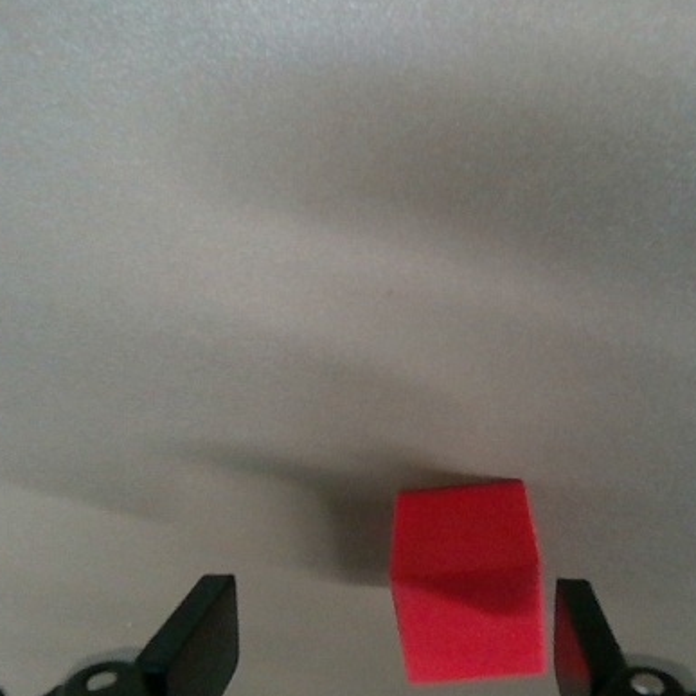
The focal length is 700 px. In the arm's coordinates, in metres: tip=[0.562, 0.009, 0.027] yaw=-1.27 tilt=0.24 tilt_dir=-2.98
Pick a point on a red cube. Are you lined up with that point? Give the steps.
Red cube: at (470, 581)
Going straight down, the gripper lands at: (395, 634)
Error right in the image: about 0.018 m
Error up in the image: about 0.020 m
Image right, in the arm's axes = (cos(yaw), sin(yaw)) = (cos(-1.27), sin(-1.27)) = (0.296, -0.955)
Image up, in the arm's axes = (-sin(yaw), cos(yaw)) = (0.955, 0.296)
Move = error right * image right + error up * image up = 0.018 * (0.296, -0.955) + 0.020 * (0.955, 0.296) = (0.024, -0.011) m
Goal = tip + move = (0.562, 0.009) + (0.024, -0.011) = (0.586, -0.002) m
Length of the move = sqrt(0.024^2 + (-0.011)^2) = 0.026 m
Lined up (within 0.02 m)? 0.026 >= 0.02, so no
